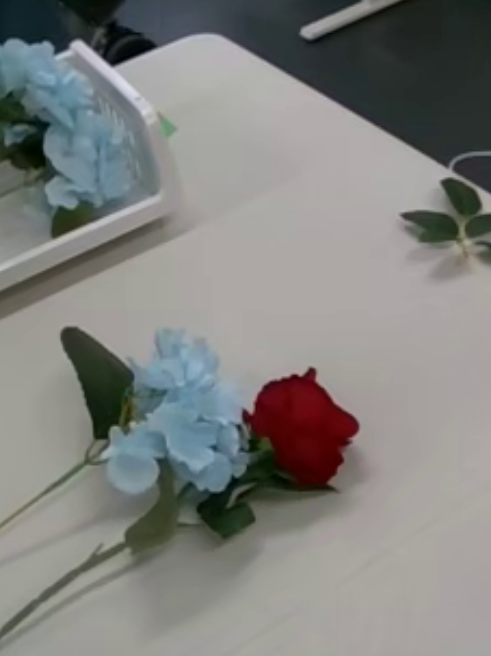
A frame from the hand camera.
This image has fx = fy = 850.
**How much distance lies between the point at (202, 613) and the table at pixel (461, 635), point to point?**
16.5 cm

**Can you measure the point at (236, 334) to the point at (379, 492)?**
21.4 cm

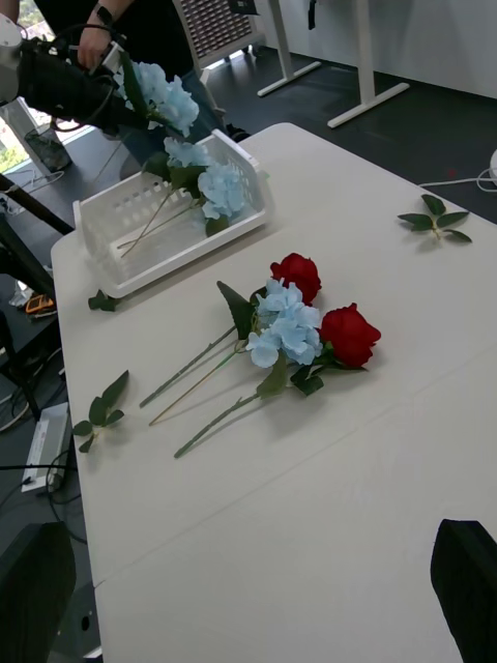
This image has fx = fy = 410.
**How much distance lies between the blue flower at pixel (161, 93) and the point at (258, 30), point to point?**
411.4 cm

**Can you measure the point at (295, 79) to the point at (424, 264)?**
332.5 cm

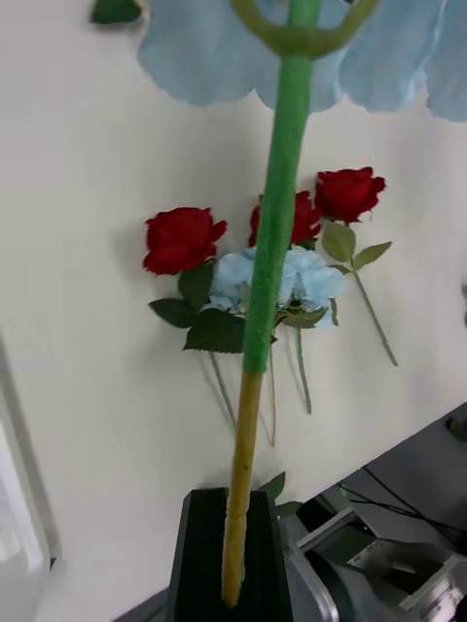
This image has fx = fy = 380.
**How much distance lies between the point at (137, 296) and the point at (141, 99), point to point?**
21.0 cm

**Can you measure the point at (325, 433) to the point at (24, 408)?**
41.0 cm

